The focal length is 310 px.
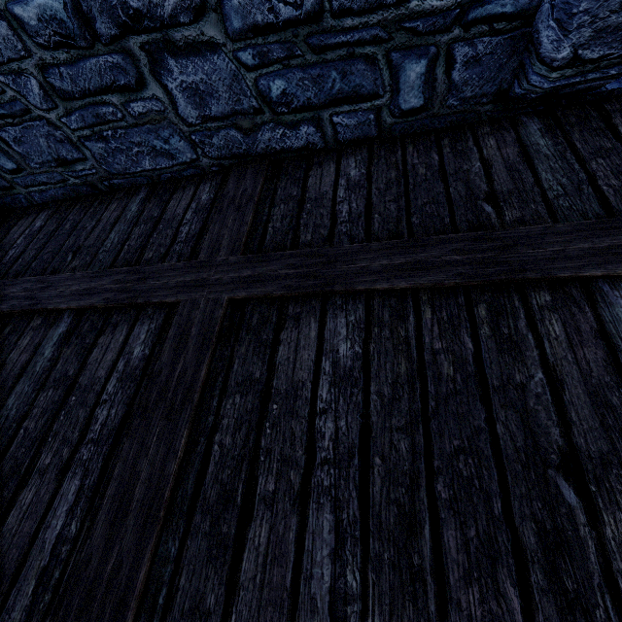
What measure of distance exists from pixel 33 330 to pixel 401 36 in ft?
9.73

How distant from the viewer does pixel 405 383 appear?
51.1 inches

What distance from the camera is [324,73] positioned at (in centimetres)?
198

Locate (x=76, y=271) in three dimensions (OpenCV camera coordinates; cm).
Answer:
(-178, -30, 236)

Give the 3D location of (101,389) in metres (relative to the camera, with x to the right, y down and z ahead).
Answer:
(-1.15, 0.43, 1.70)

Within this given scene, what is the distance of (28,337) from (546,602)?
2.90 m

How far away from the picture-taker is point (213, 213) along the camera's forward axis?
2318mm

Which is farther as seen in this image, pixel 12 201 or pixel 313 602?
pixel 12 201

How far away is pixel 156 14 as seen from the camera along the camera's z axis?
1.82 m

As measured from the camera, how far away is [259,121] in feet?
7.47

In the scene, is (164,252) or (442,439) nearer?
(442,439)

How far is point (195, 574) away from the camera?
112cm

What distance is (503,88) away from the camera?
6.39 feet

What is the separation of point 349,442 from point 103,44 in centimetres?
276

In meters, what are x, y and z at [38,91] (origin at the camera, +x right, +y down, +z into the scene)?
(-1.98, -1.60, 2.26)

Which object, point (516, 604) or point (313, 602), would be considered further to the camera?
point (313, 602)

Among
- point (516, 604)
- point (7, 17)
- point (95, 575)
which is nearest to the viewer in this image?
point (516, 604)

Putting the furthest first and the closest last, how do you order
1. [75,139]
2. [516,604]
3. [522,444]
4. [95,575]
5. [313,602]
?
[75,139] > [95,575] > [522,444] > [313,602] > [516,604]

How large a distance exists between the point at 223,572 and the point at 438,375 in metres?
1.08

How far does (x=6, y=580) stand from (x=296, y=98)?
9.60 feet

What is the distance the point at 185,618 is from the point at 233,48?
281 centimetres

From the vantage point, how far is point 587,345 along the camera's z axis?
120cm

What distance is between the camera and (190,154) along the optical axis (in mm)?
2557
